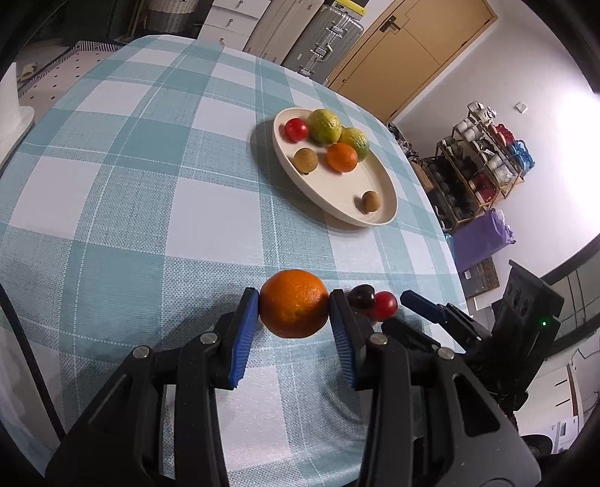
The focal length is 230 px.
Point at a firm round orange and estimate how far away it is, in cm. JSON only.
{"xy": [294, 298], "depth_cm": 11.9}
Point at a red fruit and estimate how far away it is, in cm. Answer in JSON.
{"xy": [296, 129], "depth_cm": 29.4}
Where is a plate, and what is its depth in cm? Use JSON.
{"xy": [338, 193], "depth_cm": 30.4}
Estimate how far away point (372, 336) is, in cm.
8.0
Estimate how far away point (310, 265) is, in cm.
22.8
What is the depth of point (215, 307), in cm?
16.1
